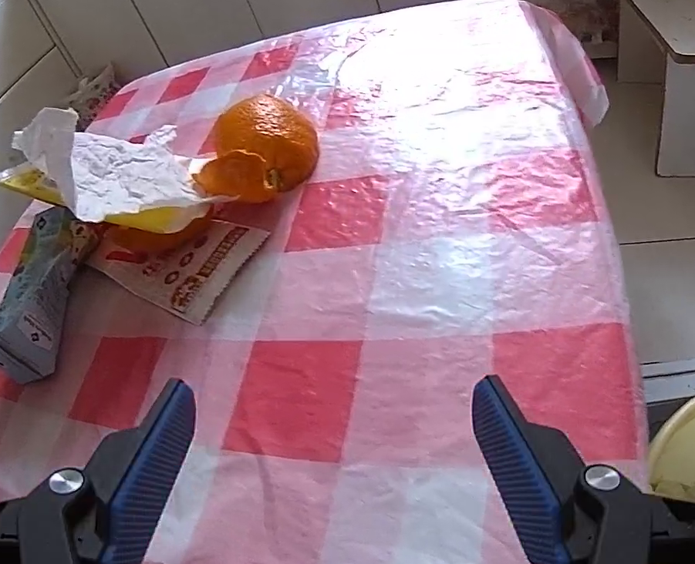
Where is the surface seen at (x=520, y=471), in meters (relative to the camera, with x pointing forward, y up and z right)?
(0.086, -0.038, 0.035)

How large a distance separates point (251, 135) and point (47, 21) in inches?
63.20

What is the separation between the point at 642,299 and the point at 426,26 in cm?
50.6

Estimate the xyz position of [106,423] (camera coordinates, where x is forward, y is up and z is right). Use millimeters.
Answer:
(216, -74, -124)

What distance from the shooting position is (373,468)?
0.166 meters

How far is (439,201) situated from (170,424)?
186 mm

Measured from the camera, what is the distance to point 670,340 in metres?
0.558

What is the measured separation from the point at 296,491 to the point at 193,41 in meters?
1.509

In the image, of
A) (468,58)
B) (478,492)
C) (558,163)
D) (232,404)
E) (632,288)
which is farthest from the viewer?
(632,288)

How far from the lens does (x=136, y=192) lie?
9.99 inches

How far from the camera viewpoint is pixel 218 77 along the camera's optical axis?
44.4 centimetres

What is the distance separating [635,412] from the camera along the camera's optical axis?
5.70 inches

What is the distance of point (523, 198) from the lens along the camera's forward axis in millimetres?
227

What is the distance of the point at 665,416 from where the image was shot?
0.500 m

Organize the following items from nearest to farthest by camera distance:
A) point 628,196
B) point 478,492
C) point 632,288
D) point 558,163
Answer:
point 478,492 < point 558,163 < point 632,288 < point 628,196

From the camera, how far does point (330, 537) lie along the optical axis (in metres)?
0.152

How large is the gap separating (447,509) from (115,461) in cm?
11.1

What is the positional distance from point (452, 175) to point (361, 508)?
17.8 cm

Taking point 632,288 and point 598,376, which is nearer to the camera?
point 598,376

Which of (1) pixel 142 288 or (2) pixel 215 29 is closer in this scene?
(1) pixel 142 288

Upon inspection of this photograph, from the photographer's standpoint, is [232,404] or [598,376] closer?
[598,376]

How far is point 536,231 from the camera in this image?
0.211 metres

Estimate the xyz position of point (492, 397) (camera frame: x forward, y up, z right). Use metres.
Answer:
(0.106, -0.027, 0.034)
